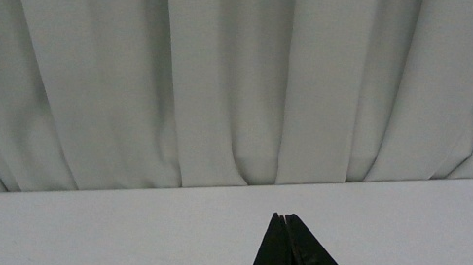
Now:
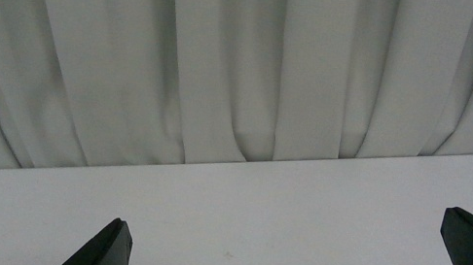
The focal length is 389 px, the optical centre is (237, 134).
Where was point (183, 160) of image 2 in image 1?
[180, 184]
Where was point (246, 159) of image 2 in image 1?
[247, 183]
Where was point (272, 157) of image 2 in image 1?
[274, 181]
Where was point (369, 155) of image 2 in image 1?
[378, 179]
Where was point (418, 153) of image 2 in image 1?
[431, 177]
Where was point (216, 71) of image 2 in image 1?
[215, 94]
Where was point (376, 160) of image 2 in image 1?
[386, 184]
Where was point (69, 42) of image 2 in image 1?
[53, 63]
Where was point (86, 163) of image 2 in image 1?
[76, 187]
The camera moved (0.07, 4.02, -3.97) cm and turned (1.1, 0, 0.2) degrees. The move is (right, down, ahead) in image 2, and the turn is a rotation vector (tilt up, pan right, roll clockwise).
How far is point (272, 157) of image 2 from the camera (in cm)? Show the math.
In image 1: (274, 181)
Lens distortion: small
With the camera's turn undone = (274, 181) rotated by (-1.1, 0, -0.2) degrees = (274, 188)
Parallax in y = 188 - 157 = 31 px
Pixels from centre = 188 - 134 = 54 px
Depth = (focal length * move down - pixels from centre * move ahead) / parallax = (389 * 4.02 - 54 * (-3.97)) / 31 = (1563.78 - (-214.38)) / 31 = 1778.16 / 31 = 57.4 cm
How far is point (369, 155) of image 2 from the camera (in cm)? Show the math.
In image 1: (378, 179)
Lens distortion: small
With the camera's turn undone = (378, 179) rotated by (-1.1, 0, -0.2) degrees = (379, 186)
Parallax in y = 186 - 155 = 31 px
Pixels from centre = 186 - 134 = 52 px
Depth = (focal length * move down - pixels from centre * move ahead) / parallax = (389 * 4.02 - 52 * (-3.97)) / 31 = (1563.78 - (-206.44)) / 31 = 1770.22 / 31 = 57.1 cm
